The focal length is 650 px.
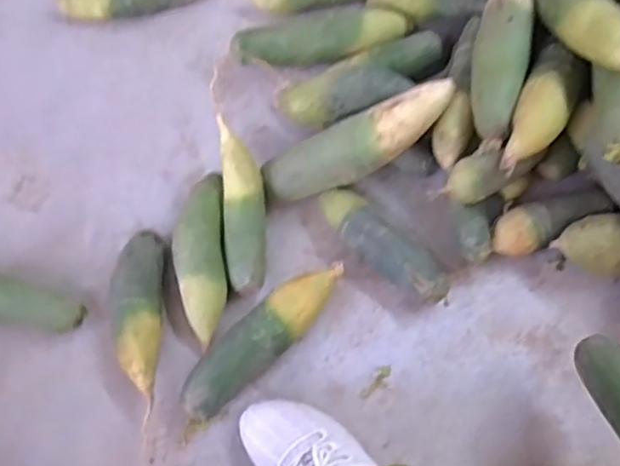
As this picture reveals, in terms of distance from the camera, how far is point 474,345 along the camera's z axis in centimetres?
73.5

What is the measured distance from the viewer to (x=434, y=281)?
732mm

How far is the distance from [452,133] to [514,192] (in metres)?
0.11

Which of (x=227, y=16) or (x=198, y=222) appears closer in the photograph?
(x=198, y=222)

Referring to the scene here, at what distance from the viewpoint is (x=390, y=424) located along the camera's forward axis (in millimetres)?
713

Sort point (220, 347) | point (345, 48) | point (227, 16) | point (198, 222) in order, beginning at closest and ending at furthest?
point (220, 347) < point (198, 222) < point (345, 48) < point (227, 16)

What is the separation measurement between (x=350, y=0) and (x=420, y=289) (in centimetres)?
48.2

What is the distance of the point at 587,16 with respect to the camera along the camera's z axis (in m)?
0.68

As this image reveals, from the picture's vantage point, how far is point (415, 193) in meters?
0.83

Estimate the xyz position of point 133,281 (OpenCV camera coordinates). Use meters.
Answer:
(-0.197, 0.057, 0.772)

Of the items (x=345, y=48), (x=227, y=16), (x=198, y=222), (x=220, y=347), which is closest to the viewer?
(x=220, y=347)

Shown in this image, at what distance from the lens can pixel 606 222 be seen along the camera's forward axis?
0.71 meters

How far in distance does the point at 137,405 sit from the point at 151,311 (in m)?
0.11

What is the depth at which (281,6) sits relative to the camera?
973 millimetres

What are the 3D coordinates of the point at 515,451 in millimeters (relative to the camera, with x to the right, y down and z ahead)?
(223, 237, 673)

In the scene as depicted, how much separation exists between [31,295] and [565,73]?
0.67 metres

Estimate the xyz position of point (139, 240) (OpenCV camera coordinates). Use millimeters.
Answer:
(-200, 12, 815)

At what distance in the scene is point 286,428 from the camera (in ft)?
2.24

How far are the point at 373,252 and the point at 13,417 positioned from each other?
1.494ft

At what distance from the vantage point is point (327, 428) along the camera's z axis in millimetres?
680

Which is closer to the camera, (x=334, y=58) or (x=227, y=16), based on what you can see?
(x=334, y=58)

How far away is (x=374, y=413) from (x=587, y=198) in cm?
35.8

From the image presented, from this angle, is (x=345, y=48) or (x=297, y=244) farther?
(x=345, y=48)
